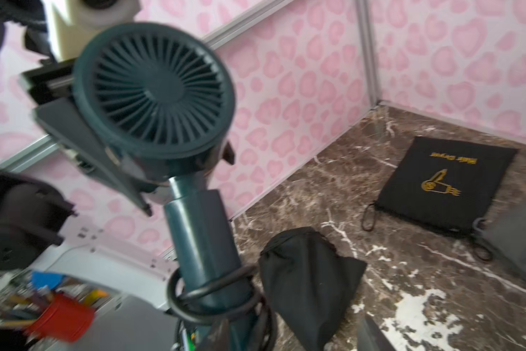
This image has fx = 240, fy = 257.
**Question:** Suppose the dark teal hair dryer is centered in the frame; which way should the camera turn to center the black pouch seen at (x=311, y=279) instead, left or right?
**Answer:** right

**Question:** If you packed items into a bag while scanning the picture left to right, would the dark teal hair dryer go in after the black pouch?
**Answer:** no

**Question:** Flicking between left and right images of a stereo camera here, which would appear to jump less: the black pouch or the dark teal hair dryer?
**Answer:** the black pouch

